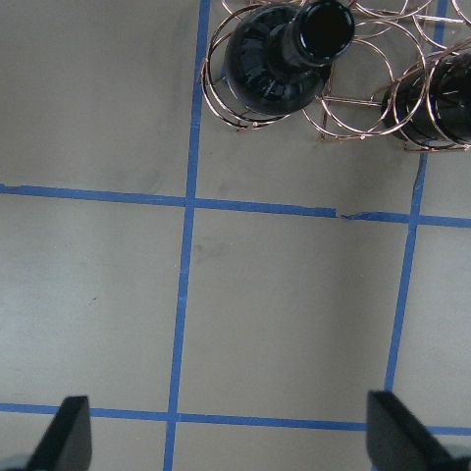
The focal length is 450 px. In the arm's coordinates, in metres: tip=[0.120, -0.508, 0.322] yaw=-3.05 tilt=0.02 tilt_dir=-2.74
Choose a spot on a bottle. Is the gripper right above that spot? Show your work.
Bottle: pixel (282, 49)
Going straight down, the gripper lands at: (197, 265)
Error right in the image ≈ 0.040 m
Error up in the image ≈ 0.149 m
Image right, in the arm's axes = (cos(yaw), sin(yaw)) = (cos(-3.05), sin(-3.05)) = (-0.996, -0.091)
Image up, in the arm's axes = (-sin(yaw), cos(yaw)) = (0.091, -0.996)
Move = error right × image right + error up × image up = 0.040 × (-0.996, -0.091) + 0.149 × (0.091, -0.996) = (-0.026, -0.152) m
Target = tip + move = (0.120, -0.508) + (-0.026, -0.152) = (0.094, -0.660) m
Length of the move = √((-0.026)² + (-0.152)²) = 0.154 m
Lined up (within 0.02 m)? 0.154 ≥ 0.02, so no
